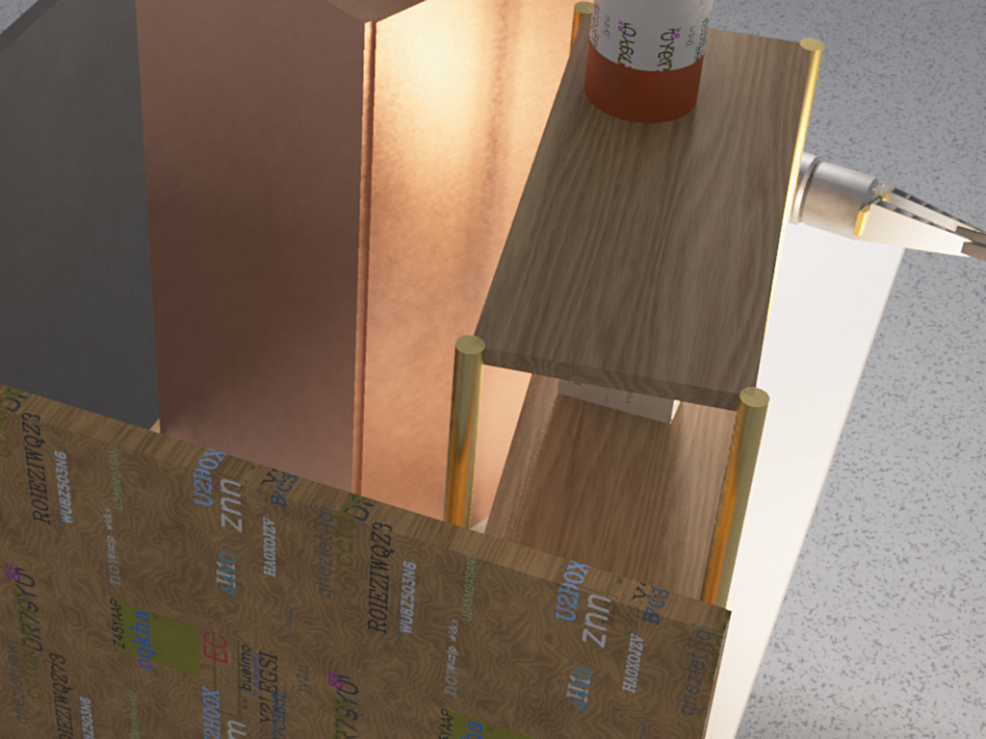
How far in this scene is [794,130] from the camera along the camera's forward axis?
1303 mm

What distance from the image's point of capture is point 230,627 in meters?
1.256

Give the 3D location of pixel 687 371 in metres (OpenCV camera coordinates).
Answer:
(0.109, 0.001, 1.108)

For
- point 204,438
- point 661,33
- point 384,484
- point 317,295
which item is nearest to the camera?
point 661,33

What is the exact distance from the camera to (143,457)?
118.7cm

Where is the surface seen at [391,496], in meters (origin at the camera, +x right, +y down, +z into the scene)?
(-0.084, 0.106, 1.646)

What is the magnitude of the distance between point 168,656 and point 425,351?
0.376 metres

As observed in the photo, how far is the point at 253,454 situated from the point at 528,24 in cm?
46.6

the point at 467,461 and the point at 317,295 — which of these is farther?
the point at 317,295

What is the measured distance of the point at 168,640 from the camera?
128.7 centimetres

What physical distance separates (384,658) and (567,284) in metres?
0.260

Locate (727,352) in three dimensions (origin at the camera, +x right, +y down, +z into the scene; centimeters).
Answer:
(13.2, -1.0, 112.4)

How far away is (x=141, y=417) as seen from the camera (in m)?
2.716

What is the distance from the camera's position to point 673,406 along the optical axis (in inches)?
57.67

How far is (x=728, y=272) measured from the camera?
3.873 ft

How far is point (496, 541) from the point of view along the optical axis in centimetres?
114.9

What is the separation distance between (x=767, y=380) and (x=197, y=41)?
73.2 cm

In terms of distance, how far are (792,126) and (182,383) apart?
0.654 meters

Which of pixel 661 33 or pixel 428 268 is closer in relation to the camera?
pixel 661 33

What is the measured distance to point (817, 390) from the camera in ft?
6.403

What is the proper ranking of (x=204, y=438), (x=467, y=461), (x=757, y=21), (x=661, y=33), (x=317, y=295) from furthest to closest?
(x=757, y=21)
(x=204, y=438)
(x=317, y=295)
(x=661, y=33)
(x=467, y=461)

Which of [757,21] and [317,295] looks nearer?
[317,295]

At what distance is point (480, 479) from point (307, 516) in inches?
22.96
